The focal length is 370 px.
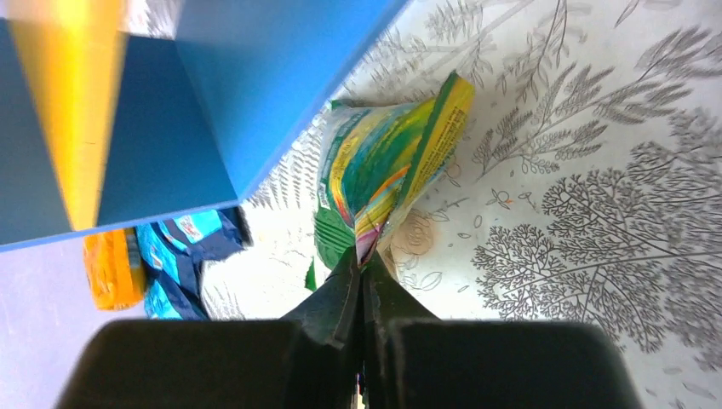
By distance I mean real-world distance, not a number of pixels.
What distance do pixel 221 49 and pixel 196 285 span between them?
0.318 m

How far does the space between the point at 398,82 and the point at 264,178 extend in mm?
173

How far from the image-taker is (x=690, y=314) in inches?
5.49

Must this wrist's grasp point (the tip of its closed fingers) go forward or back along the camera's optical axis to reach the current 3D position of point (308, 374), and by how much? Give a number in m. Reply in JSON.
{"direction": "back", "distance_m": 0.111}

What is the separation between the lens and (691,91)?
127 mm

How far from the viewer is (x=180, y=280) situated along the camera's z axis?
1.636 feet

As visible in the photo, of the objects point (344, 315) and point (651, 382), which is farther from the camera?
point (651, 382)

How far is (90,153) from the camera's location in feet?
0.647

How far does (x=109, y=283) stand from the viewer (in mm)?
489

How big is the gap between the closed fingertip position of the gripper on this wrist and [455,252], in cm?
8.0

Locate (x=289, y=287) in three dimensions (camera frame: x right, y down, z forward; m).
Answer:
(-0.070, 0.074, 0.345)

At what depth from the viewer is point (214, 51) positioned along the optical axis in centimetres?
34.3

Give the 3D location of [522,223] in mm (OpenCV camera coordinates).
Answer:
(77, 7, 179)

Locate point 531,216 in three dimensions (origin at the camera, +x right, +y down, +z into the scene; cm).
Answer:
(8.0, 0.4, 17.5)

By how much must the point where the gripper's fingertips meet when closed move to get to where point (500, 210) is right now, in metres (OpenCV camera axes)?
(0.069, -0.018, 0.036)

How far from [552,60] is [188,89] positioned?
1.162 ft

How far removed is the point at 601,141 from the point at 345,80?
155 millimetres

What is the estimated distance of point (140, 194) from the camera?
307 mm

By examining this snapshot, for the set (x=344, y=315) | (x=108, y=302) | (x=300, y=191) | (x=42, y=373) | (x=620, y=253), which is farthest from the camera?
(x=42, y=373)

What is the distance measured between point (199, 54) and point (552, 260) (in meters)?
0.364

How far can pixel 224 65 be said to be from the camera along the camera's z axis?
1.097ft

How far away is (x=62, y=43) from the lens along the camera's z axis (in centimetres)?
16.6

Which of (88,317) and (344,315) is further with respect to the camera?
(88,317)

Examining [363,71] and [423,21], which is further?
[363,71]

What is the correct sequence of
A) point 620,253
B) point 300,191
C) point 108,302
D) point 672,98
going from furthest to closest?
point 108,302, point 300,191, point 620,253, point 672,98

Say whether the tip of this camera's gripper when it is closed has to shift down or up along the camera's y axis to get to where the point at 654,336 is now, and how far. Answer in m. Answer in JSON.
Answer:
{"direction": "down", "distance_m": 0.034}

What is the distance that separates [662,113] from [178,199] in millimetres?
335
